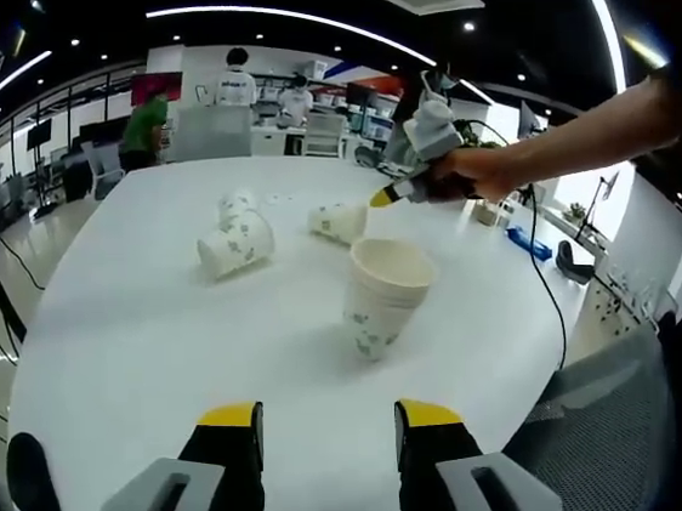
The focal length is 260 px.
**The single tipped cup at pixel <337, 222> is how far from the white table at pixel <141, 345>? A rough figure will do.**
around 34cm

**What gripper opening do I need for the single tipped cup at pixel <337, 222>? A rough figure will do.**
around 6cm

